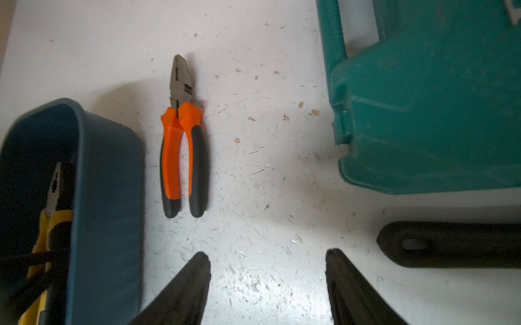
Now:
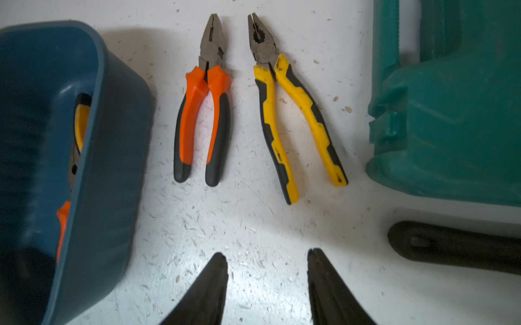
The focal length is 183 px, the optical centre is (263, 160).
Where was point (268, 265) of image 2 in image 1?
[262, 288]
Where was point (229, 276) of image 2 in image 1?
[227, 303]
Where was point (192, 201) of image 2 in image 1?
[186, 234]
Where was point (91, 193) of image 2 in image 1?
[92, 244]
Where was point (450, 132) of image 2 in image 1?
[402, 122]
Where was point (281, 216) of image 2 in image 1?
[266, 236]
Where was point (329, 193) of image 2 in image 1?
[310, 203]
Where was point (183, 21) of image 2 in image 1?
[157, 68]
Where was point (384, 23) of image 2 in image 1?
[323, 20]
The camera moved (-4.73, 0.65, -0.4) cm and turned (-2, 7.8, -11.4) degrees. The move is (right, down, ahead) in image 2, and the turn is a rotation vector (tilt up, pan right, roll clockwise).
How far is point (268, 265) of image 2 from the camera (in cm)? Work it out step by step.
Match in image 1: (262, 288)
Lens distortion: small, but non-square pixels can throw off triangulation
Depth by eye ~ 16.2 cm
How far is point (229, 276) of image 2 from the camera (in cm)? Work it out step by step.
Match in image 1: (227, 303)
Lens distortion: small, but non-square pixels can throw off triangulation
Depth by eye ~ 16.7 cm
